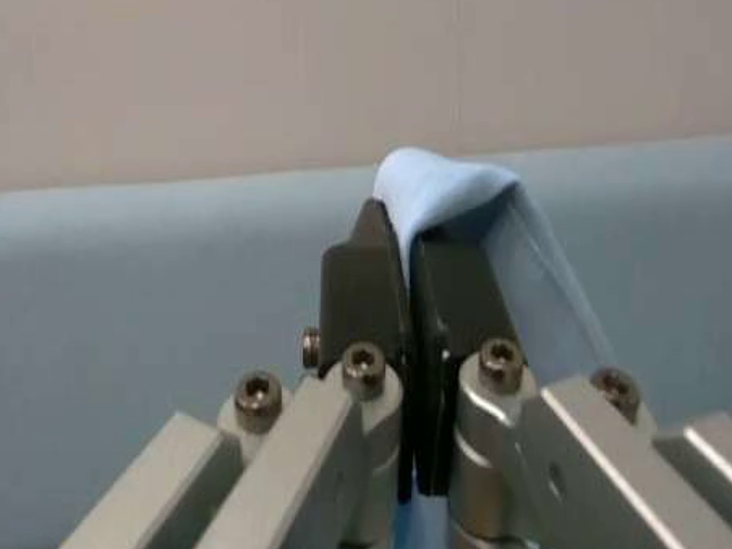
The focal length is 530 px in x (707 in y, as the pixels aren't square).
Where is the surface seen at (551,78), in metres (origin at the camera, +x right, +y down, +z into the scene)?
(0.256, -0.205, 0.727)

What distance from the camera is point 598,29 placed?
0.712 m

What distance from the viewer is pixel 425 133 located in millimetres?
726

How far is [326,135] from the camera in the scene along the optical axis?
0.724 m

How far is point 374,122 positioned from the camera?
28.75 inches

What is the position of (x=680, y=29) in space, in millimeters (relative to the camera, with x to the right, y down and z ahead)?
(425, -249, 711)

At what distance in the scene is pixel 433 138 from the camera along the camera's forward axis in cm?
72.6

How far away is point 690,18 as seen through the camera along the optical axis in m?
0.707

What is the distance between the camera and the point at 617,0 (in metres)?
0.703

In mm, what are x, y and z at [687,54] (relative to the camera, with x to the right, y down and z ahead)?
(437, -226, 718)

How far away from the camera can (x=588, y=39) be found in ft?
2.346

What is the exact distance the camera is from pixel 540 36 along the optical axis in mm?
711
